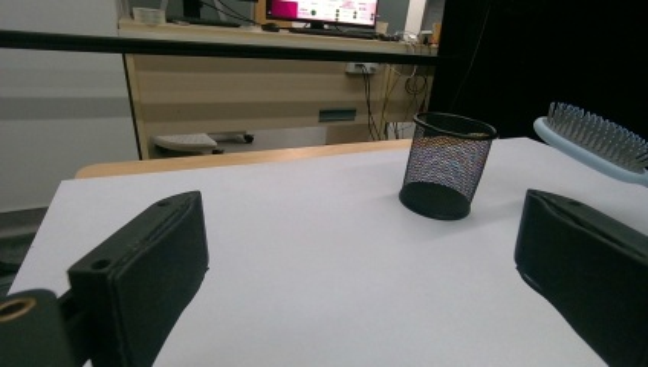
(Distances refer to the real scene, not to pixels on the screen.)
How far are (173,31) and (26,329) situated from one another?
1389 millimetres

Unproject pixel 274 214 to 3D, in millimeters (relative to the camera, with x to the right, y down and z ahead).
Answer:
(-52, 32, 344)

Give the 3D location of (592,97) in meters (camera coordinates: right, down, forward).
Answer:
(0.996, -0.322, 1.225)

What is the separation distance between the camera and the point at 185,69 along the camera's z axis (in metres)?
1.305

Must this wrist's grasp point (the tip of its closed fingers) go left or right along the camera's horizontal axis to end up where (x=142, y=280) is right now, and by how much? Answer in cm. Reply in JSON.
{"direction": "left", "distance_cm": 4.4}

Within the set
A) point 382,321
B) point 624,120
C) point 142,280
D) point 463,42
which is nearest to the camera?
point 142,280

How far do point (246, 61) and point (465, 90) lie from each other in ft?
3.179

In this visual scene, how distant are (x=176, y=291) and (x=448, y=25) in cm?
165.6

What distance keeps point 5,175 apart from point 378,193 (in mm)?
1421

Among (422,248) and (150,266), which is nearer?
(150,266)

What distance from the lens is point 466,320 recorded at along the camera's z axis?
0.238 meters

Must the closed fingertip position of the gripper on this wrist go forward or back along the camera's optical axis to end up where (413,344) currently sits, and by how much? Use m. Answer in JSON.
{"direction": "forward", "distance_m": 0.102}

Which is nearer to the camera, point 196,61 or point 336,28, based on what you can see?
point 196,61

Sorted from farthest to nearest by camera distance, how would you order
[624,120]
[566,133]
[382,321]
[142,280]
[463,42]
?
[463,42] → [624,120] → [566,133] → [382,321] → [142,280]

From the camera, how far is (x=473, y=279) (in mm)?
280

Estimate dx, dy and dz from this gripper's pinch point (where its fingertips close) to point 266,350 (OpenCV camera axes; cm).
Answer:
(-4.5, 9.5, 8.9)

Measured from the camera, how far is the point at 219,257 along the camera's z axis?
0.276m

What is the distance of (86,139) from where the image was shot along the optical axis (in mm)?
1226

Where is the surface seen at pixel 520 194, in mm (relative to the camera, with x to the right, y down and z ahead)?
(263, 15, 443)

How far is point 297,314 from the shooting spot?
0.754 feet

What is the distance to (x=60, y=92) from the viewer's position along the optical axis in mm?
1138

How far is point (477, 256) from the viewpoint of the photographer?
1.017ft

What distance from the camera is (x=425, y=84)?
181.2 centimetres

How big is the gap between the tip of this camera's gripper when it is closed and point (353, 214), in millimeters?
247

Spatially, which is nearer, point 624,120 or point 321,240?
point 321,240

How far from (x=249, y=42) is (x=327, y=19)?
2.060ft

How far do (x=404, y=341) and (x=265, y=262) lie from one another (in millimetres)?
124
